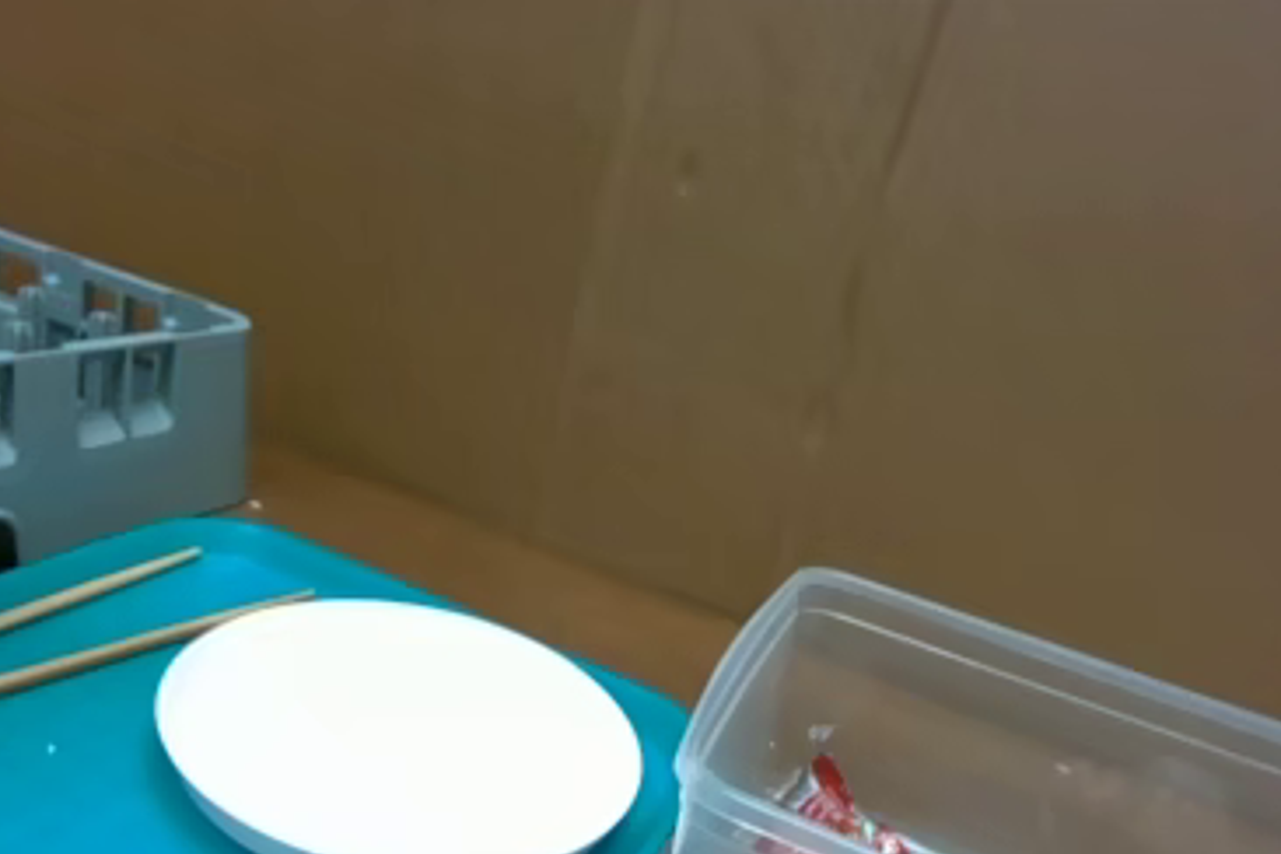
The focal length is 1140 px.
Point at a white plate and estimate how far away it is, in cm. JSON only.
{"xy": [400, 743], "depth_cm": 45.1}
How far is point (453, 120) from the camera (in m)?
0.636
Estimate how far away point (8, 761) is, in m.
0.399
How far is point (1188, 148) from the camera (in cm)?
49.0
